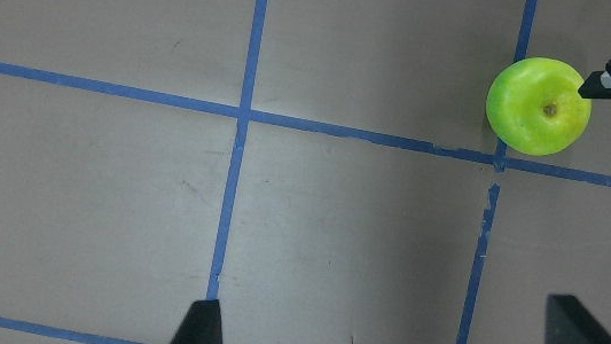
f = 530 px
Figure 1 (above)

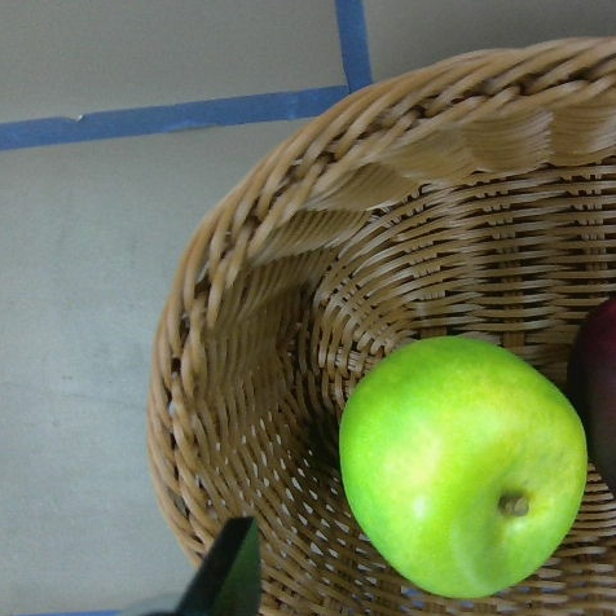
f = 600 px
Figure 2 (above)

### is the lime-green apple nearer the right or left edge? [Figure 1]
right

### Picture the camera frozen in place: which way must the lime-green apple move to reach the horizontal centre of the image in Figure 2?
left

